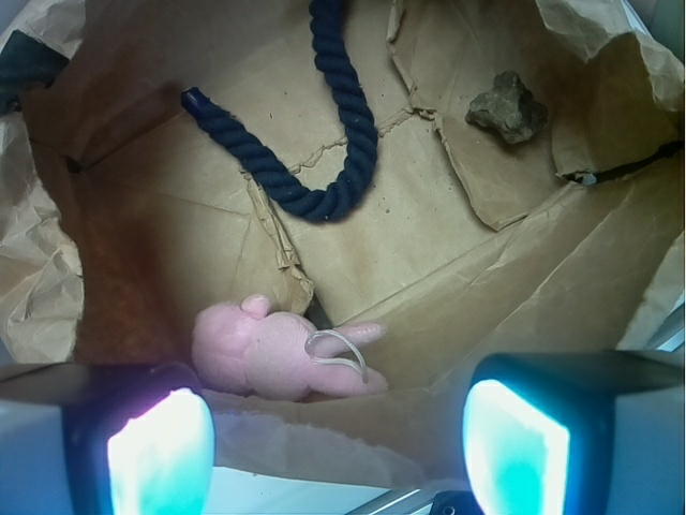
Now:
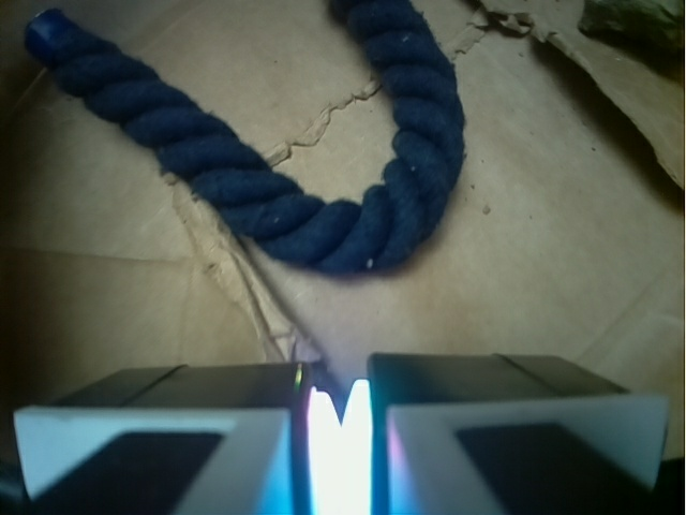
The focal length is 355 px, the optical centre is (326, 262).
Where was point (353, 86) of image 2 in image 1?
[336, 137]
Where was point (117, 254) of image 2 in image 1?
[215, 206]
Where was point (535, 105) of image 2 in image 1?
[426, 161]
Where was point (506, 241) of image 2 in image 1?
[392, 227]
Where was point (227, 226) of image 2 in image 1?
[268, 202]
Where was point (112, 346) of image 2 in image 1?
[209, 247]
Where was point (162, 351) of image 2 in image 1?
[233, 252]
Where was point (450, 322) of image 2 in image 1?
[359, 259]
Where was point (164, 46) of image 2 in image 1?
[243, 94]
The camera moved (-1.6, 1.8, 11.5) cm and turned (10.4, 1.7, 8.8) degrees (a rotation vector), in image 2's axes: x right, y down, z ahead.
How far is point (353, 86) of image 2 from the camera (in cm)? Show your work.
Same point in image 1: (336, 137)
Lens distortion: small
Without the rotation = (336, 137) rotated by (-10.4, -1.7, -8.8) degrees = (312, 206)
Disparity in y = 206 - 86 = 120 px
Pixels from centre = 206 - 262 = -56 px
Depth = (focal length × move down - pixels from centre × move ahead) / disparity = (355 × 1.8 - (-56) × 11.5) / 120 = (639 - (-644)) / 120 = 1283 / 120 = 10.7 cm
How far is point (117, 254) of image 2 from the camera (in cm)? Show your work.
Same point in image 1: (215, 206)
Lens distortion: small
Without the rotation = (215, 206) rotated by (-10.4, -1.7, -8.8) degrees = (202, 289)
Disparity in x = 202 - 117 = 85 px
Pixels from centre = 202 - 326 = -124 px
Depth = (focal length × move right - pixels from centre × move ahead) / disparity = (355 × (-1.6) - (-124) × 11.5) / 85 = (-568 - (-1426)) / 85 = 858 / 85 = 10.1 cm
